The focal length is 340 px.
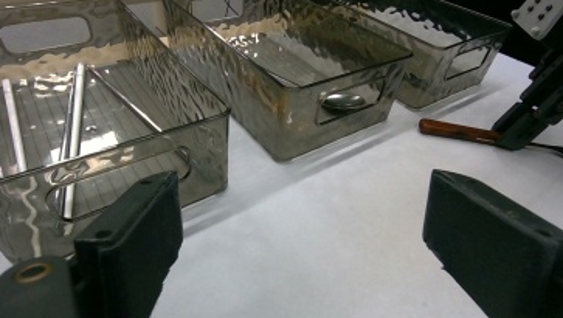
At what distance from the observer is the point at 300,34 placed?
1.477 ft

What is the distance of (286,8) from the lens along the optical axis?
456 mm

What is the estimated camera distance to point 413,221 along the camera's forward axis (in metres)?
0.268

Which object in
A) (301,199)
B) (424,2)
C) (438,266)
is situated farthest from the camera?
(424,2)

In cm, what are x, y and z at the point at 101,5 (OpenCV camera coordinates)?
(-19.6, -16.8, 36.6)

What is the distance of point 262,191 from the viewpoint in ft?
0.914

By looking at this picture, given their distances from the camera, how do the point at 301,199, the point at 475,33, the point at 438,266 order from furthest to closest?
the point at 475,33 → the point at 301,199 → the point at 438,266

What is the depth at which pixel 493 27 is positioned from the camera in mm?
424

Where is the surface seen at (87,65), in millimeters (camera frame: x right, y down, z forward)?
(-228, -110, 394)

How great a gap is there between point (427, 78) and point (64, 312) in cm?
38.6

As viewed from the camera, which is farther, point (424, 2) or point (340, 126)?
point (424, 2)

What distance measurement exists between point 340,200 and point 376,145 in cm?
9.1

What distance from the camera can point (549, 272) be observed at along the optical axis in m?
0.064

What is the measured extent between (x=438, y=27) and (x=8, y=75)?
54.0cm

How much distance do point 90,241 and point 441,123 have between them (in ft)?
1.199

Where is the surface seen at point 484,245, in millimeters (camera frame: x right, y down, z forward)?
(47, 20, 78)

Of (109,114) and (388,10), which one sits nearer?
(109,114)

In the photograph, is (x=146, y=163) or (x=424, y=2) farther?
(x=424, y=2)

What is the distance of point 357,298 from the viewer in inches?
8.48

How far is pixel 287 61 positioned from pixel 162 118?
7.87 inches

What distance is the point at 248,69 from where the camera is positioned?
0.950 ft

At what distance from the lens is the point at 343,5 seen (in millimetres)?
421

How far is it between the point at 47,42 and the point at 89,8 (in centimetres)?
6.0
